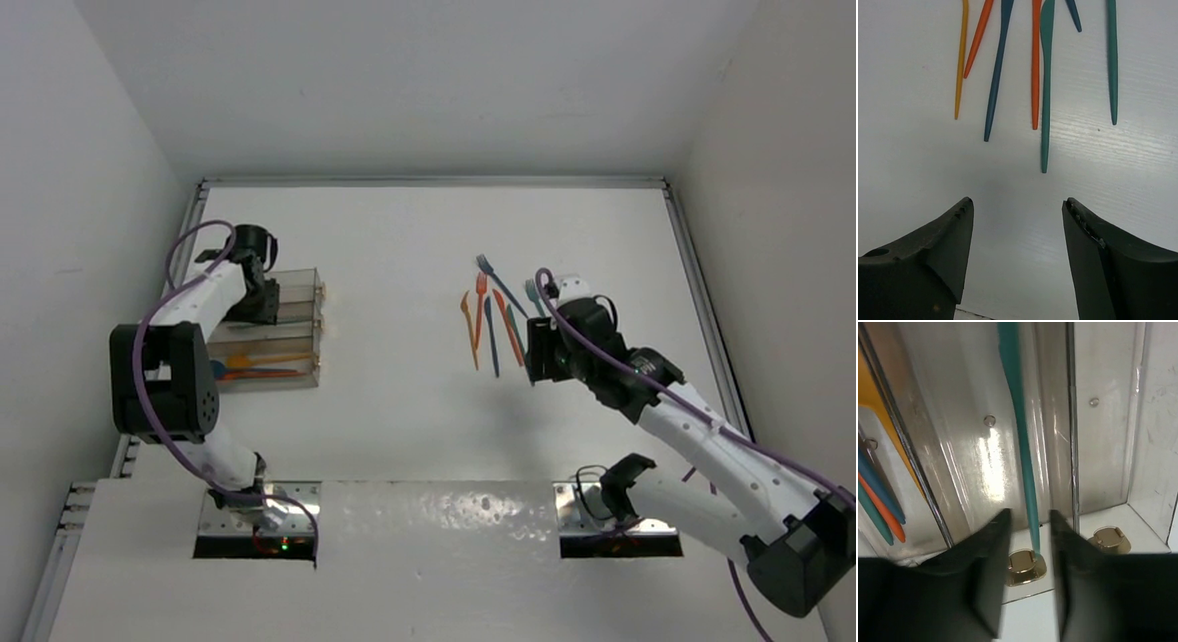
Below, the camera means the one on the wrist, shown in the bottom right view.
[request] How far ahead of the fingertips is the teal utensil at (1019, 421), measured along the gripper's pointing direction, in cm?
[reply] 6.3 centimetres
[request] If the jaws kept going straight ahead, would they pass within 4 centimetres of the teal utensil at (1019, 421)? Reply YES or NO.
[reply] YES
